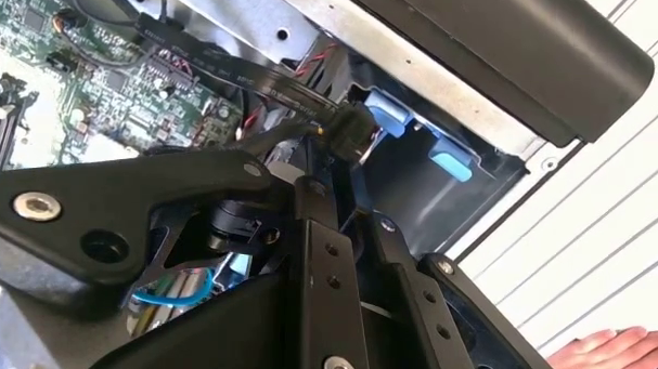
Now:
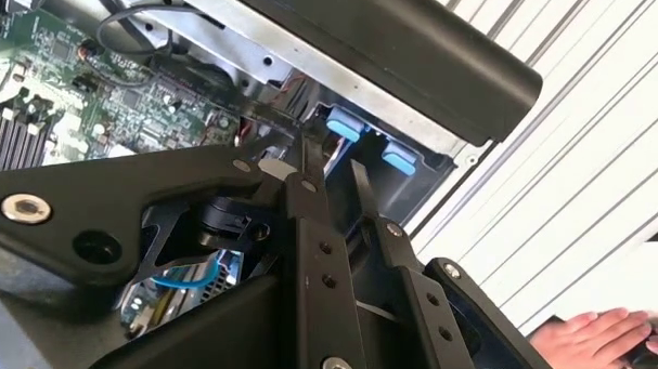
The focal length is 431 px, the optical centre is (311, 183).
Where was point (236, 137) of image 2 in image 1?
[238, 130]
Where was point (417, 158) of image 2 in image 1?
[473, 160]
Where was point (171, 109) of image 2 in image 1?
[163, 95]
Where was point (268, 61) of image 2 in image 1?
[282, 34]
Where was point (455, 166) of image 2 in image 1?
[527, 171]
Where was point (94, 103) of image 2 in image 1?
[73, 84]
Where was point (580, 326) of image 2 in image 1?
[597, 344]
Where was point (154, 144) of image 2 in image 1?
[142, 135]
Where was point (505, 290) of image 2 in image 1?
[528, 309]
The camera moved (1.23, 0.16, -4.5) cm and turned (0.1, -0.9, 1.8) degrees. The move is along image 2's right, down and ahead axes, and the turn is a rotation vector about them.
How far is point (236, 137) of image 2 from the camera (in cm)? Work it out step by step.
In image 1: (238, 130)
Lens distortion: small
Without the rotation = (238, 130) rotated by (-0.1, 0.9, -1.8) degrees = (243, 133)
Shift in x = 243 − 236 = 7 px, too small to triangulate
Depth by eye ≈ 34.1 cm
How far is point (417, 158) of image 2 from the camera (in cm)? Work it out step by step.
In image 1: (473, 160)
Lens distortion: small
Without the rotation = (473, 160) rotated by (-0.1, 0.9, -1.8) degrees = (480, 155)
Shift in x = 480 − 417 = 63 px
Pixels from centre = 480 − 311 = 169 px
Depth = (focal length × move right − pixels from centre × move ahead) / shift = (431 × 1.23 − 169 × (-4.5)) / 63 = (530.13 − (-760.5)) / 63 = 1290.63 / 63 = 20.5 cm
